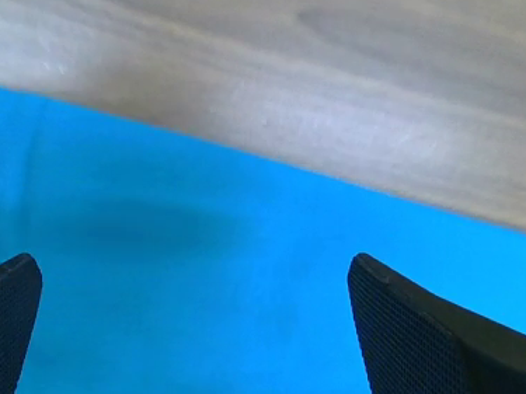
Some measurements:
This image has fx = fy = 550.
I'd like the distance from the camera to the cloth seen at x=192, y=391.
about 20.6 cm
